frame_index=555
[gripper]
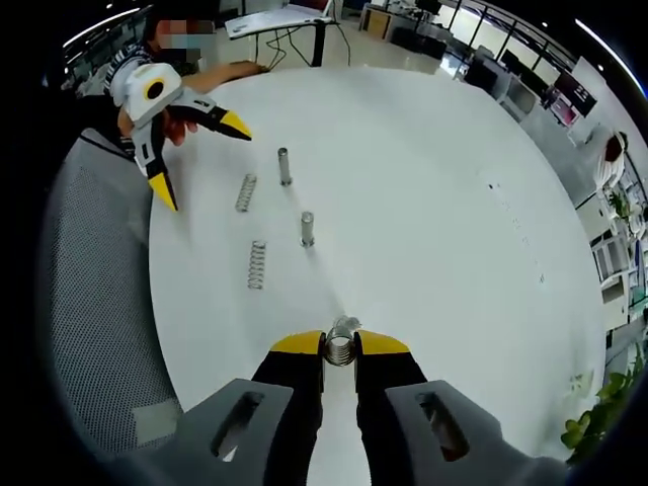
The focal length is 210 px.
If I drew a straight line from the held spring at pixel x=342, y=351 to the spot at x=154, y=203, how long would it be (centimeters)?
Best guess: 33.2 cm.

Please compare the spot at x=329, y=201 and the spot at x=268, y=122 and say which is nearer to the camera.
The spot at x=329, y=201, by the look of it.

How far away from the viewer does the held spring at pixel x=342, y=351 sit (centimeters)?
I'd say 10.9 cm.

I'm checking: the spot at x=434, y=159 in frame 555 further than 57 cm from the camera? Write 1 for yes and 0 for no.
0

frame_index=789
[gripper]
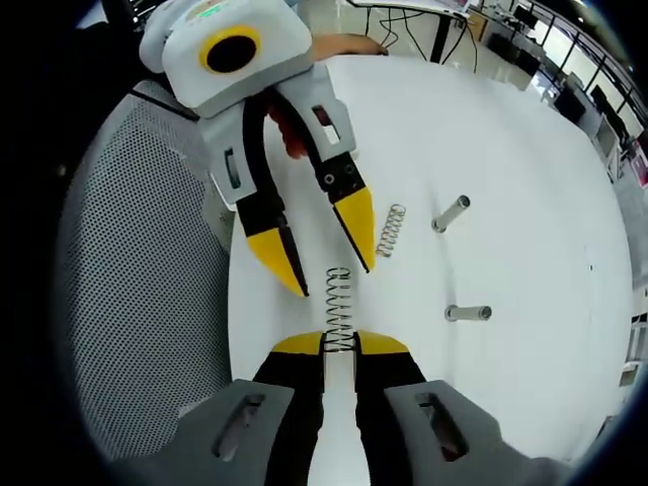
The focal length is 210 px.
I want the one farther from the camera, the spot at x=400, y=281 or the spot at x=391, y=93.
The spot at x=391, y=93 is deeper.

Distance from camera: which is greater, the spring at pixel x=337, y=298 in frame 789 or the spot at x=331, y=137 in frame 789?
The spring at pixel x=337, y=298 in frame 789, I'd say.

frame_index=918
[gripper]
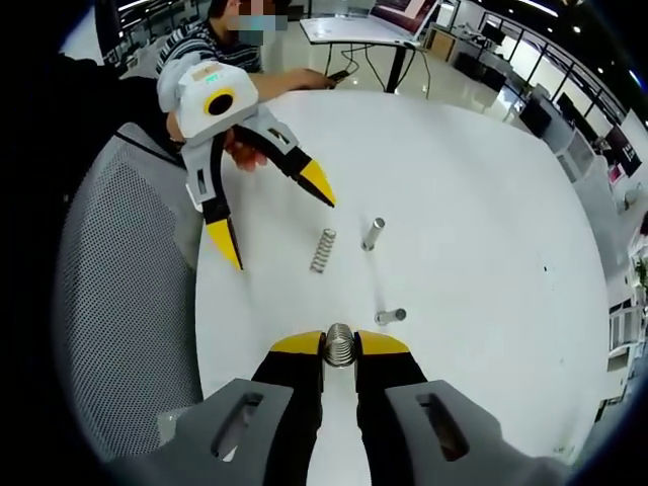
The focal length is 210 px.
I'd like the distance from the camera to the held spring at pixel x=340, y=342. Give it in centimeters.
It's 10.8 cm away.

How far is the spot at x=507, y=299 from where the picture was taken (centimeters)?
23.3 cm from the camera.

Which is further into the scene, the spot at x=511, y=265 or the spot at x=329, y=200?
That's the spot at x=511, y=265.

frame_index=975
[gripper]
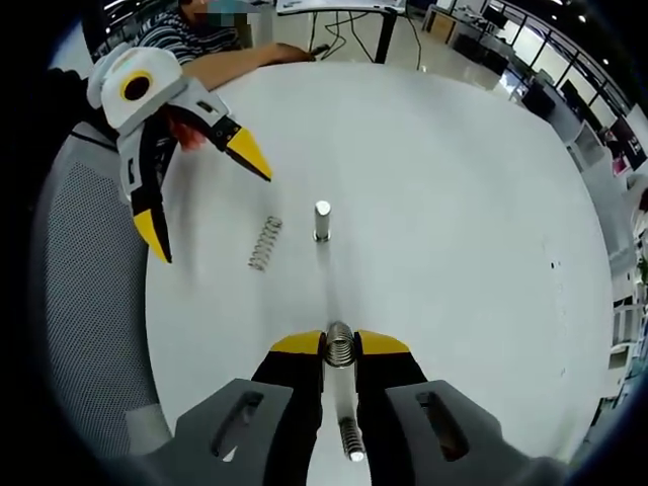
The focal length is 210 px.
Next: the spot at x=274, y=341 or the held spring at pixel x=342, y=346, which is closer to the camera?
The held spring at pixel x=342, y=346 is closer to the camera.

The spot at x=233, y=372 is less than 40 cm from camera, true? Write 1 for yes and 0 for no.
1

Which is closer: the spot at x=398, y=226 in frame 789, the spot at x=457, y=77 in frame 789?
That's the spot at x=398, y=226 in frame 789.

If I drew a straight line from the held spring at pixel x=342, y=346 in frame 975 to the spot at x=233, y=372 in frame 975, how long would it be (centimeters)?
The distance is about 12.6 cm.

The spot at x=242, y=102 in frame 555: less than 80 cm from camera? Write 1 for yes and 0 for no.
1

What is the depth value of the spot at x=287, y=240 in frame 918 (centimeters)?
25.6 cm.

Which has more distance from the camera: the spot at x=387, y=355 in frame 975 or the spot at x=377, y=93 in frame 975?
I'd go with the spot at x=377, y=93 in frame 975.

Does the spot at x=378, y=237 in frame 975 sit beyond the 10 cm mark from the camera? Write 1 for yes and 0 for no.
1

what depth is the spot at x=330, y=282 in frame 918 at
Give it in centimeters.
It's about 23.7 cm away.

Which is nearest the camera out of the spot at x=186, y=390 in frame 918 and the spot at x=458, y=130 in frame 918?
The spot at x=186, y=390 in frame 918, it seems.

